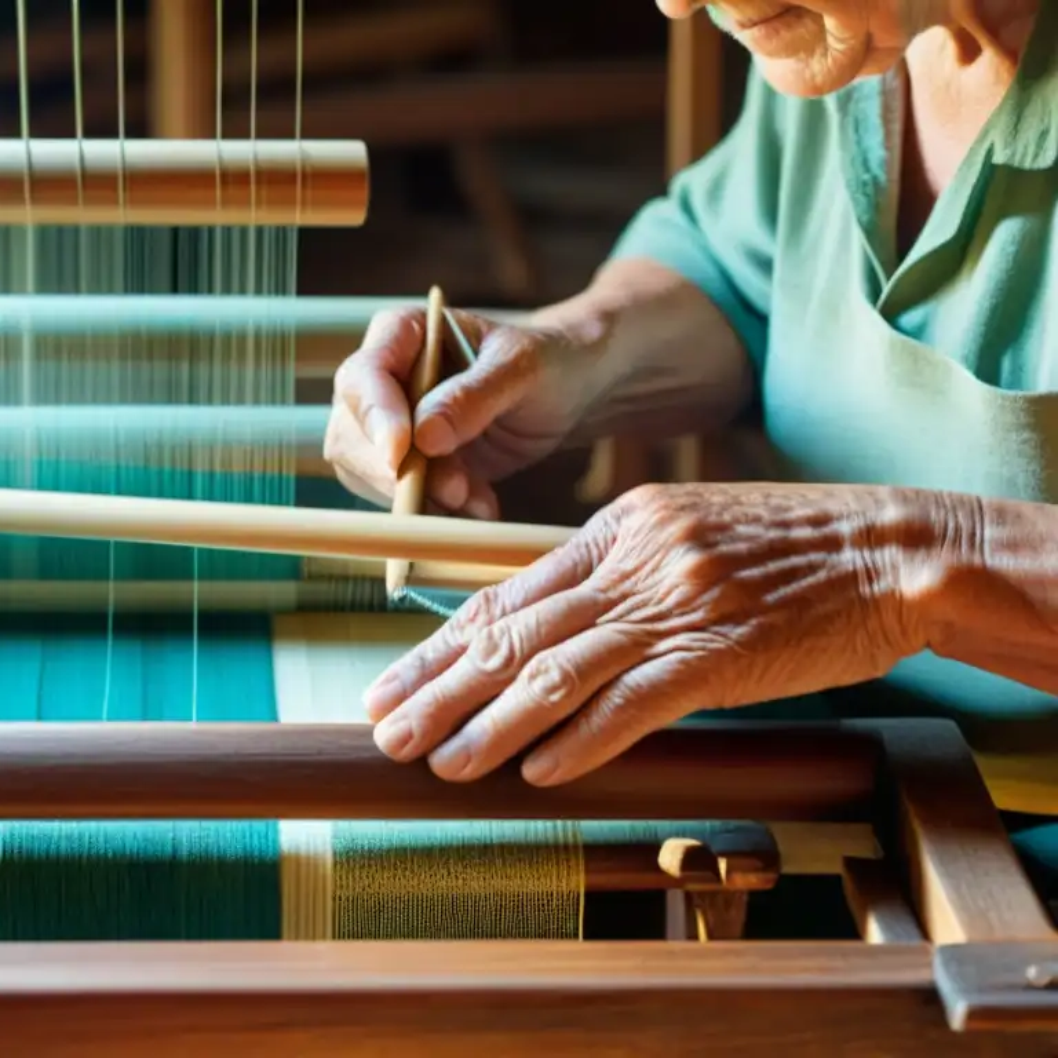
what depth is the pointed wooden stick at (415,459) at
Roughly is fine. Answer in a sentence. The pointed wooden stick at (415,459) appears at a camera distance of 0.91 m.
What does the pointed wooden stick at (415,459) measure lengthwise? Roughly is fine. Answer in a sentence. Lengthwise, the pointed wooden stick at (415,459) comes in at around 0.10 m.
